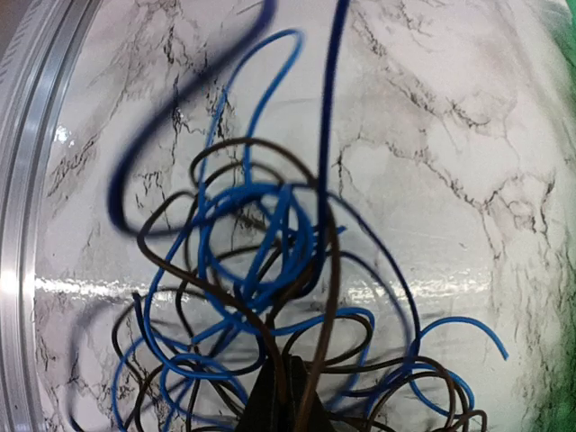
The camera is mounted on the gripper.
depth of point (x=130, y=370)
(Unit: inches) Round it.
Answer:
Along the camera's viewing axis, point (x=130, y=370) is 4 in out.
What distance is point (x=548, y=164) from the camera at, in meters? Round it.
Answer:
The z-distance from the camera to point (x=548, y=164) is 0.10 m.
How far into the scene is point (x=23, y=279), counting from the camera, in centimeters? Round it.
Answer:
Relative to the camera, point (x=23, y=279) sits at a depth of 12 cm.
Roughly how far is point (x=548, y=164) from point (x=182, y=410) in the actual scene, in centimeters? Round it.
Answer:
From point (x=548, y=164) to point (x=182, y=410) it is 19 cm.
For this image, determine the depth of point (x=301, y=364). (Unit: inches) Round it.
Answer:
The estimated depth of point (x=301, y=364) from the camera is 3 in.
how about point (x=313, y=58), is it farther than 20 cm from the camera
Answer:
no
